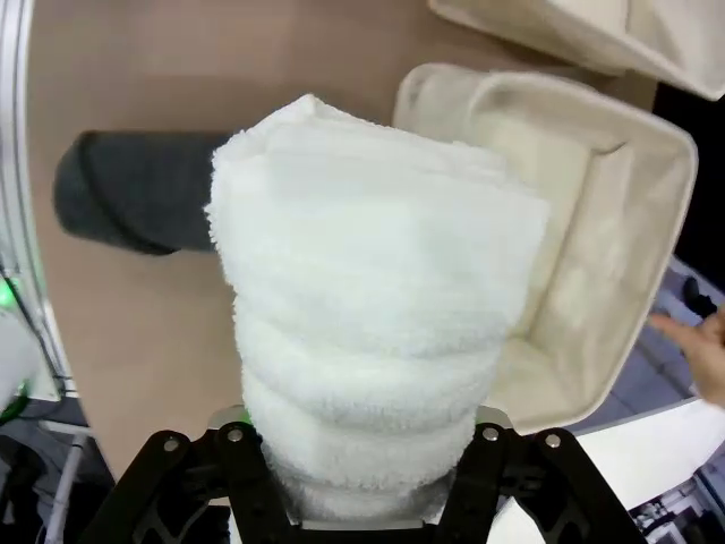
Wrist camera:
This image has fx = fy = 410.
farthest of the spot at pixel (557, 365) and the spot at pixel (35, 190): the spot at pixel (557, 365)
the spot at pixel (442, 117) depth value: 23.1 centimeters
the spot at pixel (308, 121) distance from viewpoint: 8.2 centimeters
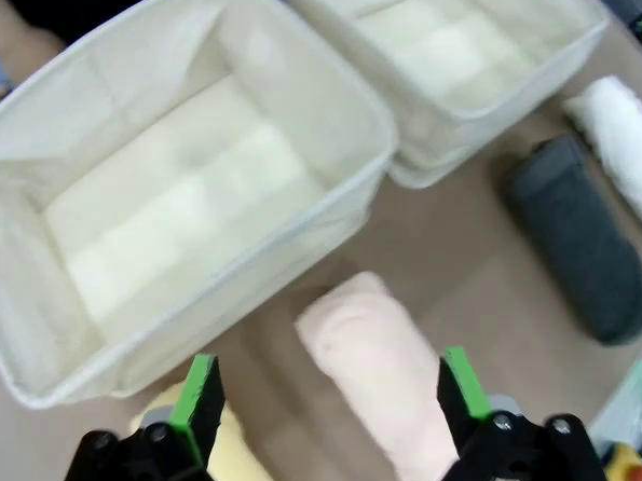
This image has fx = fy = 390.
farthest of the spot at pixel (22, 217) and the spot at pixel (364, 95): the spot at pixel (22, 217)
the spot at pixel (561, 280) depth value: 31.6 centimeters
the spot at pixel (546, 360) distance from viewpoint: 32.3 centimeters
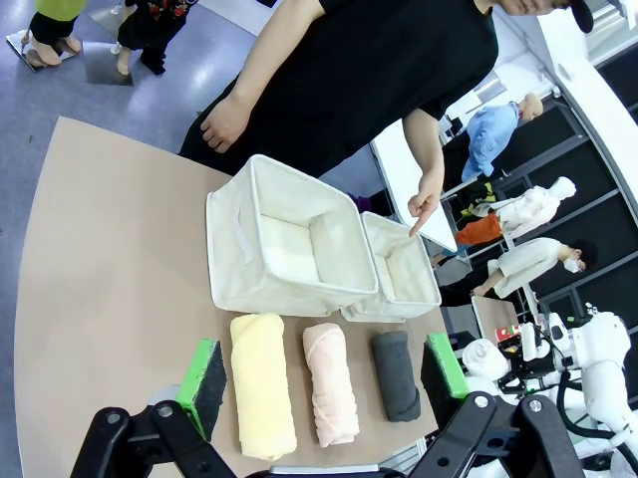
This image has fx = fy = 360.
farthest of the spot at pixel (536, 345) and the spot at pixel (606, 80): the spot at pixel (606, 80)
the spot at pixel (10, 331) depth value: 83.9 centimeters
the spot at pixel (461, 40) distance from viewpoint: 58.8 centimeters
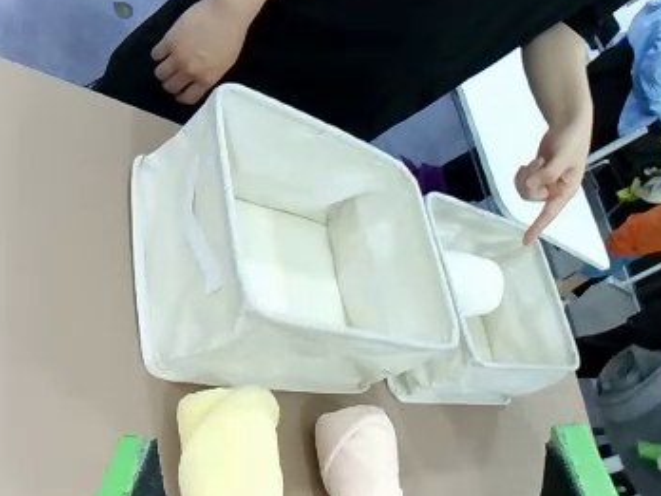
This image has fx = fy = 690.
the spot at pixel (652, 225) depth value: 305.7 centimeters
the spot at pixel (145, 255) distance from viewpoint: 58.2 centimeters
